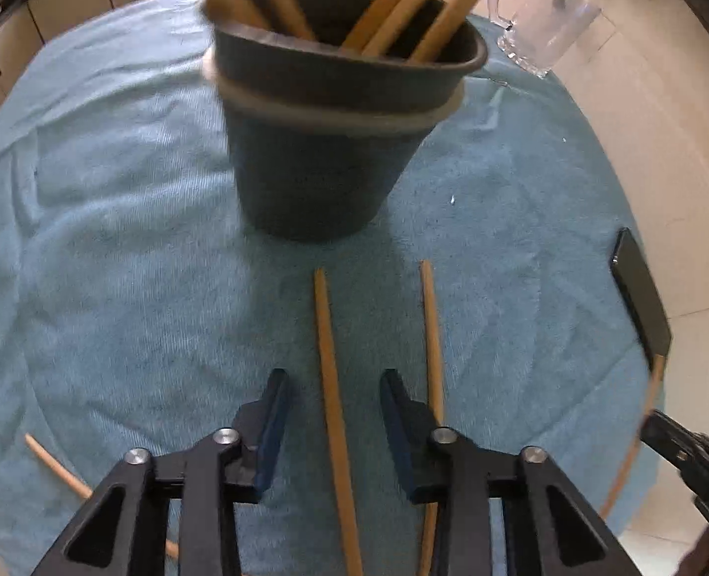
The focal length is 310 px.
**Question:** what's the real distance the point at (259,491) to the point at (306,302)
Use centimetres. Round it. Format: JSON
**Answer:** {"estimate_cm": 9}

**Question:** depth from camera for the point at (486,115)
Use centimetres. Round it. Format: JSON
**Answer:** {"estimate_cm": 20}

**Question:** How do the dark grey utensil holder at (318,142) and the point at (144,302) compare, which is closer to the camera? Format: JSON
**Answer:** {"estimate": "dark grey utensil holder at (318,142)"}

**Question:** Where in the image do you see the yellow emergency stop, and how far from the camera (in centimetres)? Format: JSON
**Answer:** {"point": null, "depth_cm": null}

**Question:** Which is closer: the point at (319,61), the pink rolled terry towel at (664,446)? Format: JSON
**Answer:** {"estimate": null}

